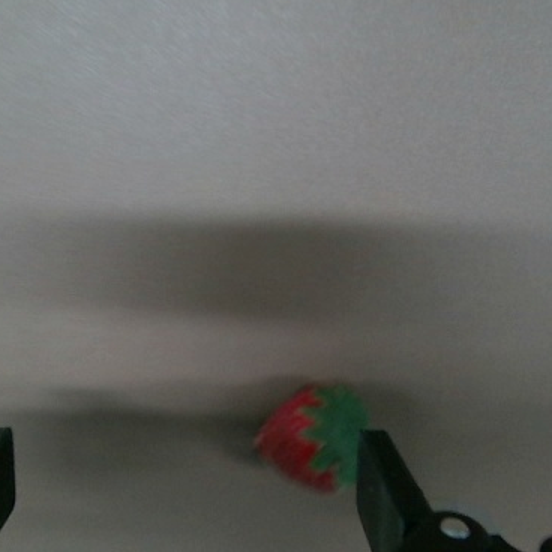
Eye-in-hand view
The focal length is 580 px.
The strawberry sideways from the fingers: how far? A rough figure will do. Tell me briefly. Looks like 4 cm to the right.
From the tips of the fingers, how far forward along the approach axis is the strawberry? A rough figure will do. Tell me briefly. 1 cm forward.
